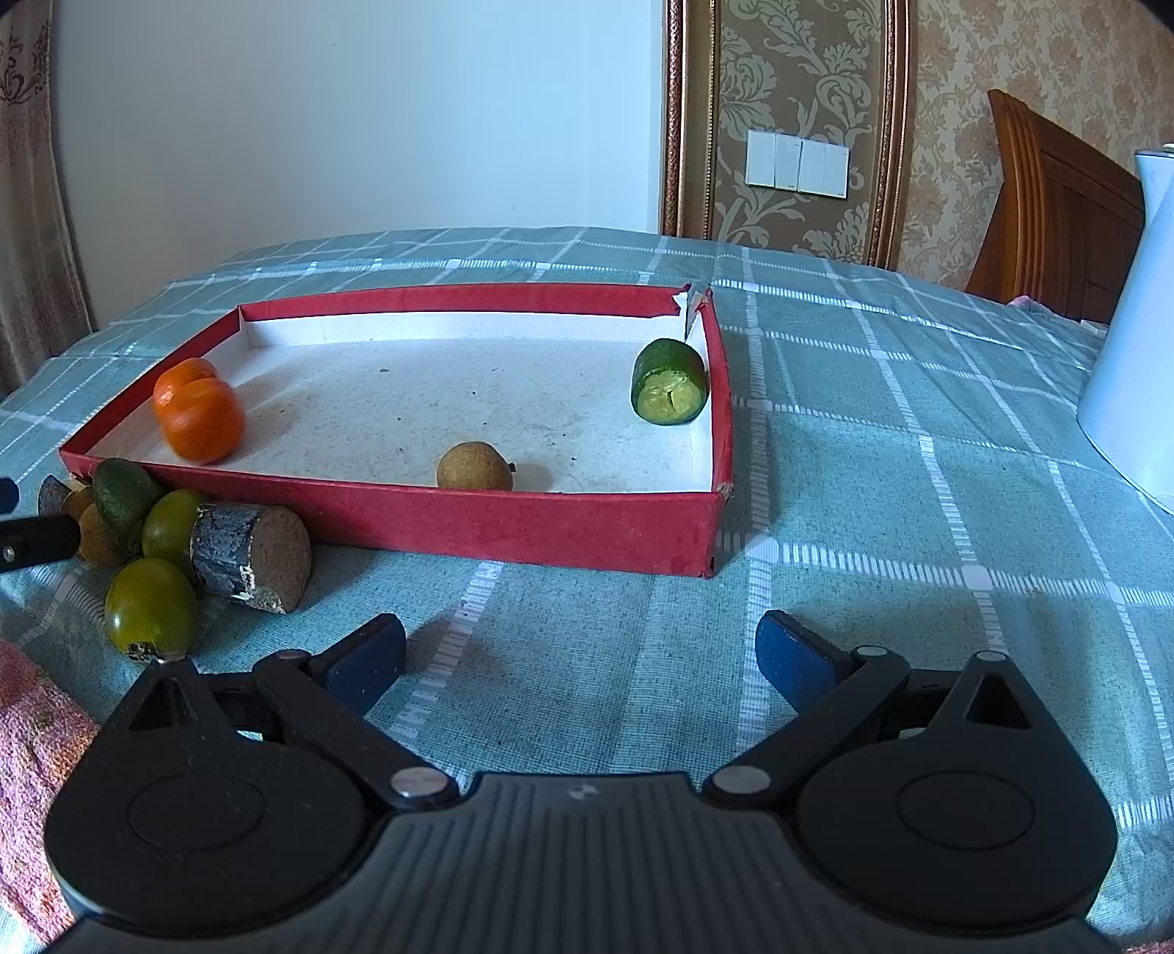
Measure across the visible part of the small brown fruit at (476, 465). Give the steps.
Actual span ≈ 2.6 cm
Opposite edges: (437, 464), (512, 467)
Apparent span = √((512 − 437)² + (467 − 464)²) = 75 px
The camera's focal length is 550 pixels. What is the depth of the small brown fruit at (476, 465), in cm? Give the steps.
Depth = focal length × actual span ÷ apparent span = 550 × 2.6 ÷ 75 = 19.1 cm
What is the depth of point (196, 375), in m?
0.236
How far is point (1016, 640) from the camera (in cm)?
14.4
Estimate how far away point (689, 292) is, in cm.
29.7
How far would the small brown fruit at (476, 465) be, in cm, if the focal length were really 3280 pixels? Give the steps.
Depth = focal length × actual span ÷ apparent span = 3280 × 2.6 ÷ 75 = 113.7 cm
